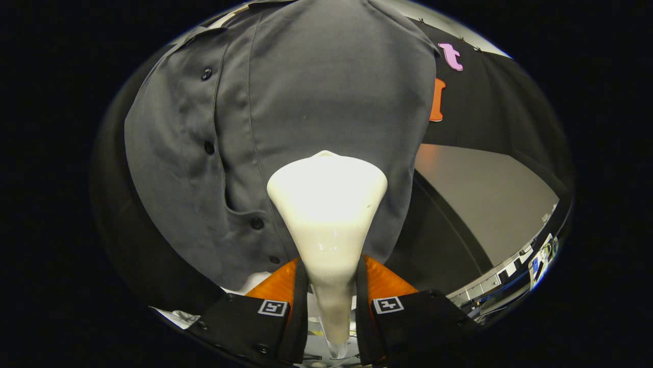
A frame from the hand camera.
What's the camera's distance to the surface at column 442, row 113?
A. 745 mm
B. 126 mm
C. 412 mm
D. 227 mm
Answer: A
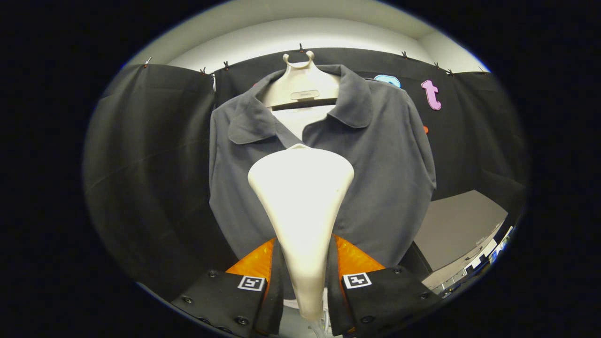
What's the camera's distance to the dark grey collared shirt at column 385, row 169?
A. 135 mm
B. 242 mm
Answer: B
